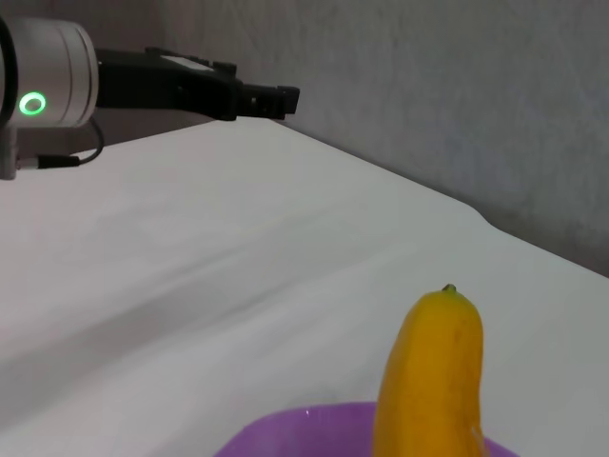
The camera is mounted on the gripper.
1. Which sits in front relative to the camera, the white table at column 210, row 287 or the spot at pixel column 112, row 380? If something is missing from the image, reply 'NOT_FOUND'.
Looks like the spot at pixel column 112, row 380.
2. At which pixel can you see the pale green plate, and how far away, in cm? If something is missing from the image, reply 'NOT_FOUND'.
NOT_FOUND
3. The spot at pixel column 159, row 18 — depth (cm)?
88.0 cm or so.
